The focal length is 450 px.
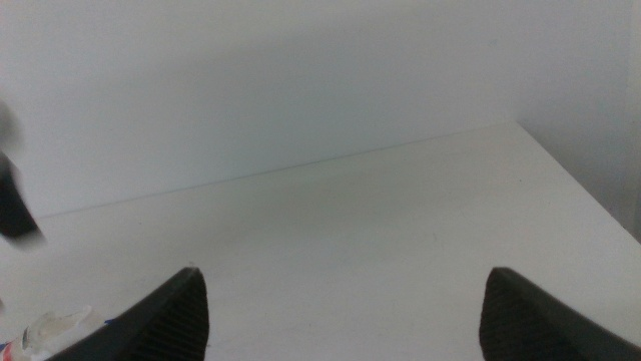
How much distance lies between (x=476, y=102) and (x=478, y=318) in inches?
14.11

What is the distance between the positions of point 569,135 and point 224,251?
0.49 meters

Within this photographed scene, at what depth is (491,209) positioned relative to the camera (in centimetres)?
45.8

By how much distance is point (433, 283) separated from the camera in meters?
0.38

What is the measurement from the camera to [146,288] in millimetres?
480

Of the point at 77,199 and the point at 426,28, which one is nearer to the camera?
the point at 426,28

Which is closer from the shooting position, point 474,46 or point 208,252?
point 208,252

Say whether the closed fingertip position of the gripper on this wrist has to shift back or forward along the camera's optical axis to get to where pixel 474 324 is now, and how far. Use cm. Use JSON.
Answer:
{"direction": "forward", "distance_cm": 21.7}

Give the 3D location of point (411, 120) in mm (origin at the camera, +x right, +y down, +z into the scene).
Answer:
(135, -86, 628)

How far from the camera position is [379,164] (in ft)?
2.00

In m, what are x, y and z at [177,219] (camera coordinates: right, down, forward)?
(-0.182, 0.049, 0.608)

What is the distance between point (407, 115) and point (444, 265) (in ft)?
0.92

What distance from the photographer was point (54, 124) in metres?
0.64

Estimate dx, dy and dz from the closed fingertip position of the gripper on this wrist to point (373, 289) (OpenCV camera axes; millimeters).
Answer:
(44, 61, 276)

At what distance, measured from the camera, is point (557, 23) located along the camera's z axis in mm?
565

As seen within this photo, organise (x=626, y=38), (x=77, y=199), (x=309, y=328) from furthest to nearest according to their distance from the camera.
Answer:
(x=77, y=199) > (x=626, y=38) > (x=309, y=328)

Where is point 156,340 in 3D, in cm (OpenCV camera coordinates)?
(-3.1, 3.1, 8.8)

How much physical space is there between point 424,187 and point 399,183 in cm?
3.3

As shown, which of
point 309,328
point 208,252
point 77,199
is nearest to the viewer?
point 309,328

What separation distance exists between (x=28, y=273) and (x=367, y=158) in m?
0.46

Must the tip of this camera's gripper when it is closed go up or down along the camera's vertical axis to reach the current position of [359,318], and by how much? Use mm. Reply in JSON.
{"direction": "down", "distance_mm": 78}

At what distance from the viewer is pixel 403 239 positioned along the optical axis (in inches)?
17.62

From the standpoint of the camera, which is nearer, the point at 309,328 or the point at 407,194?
the point at 309,328

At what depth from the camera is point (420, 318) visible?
35.4 centimetres

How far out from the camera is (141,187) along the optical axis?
689 mm

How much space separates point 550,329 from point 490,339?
29 millimetres

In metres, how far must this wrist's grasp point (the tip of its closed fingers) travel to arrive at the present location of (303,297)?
0.30
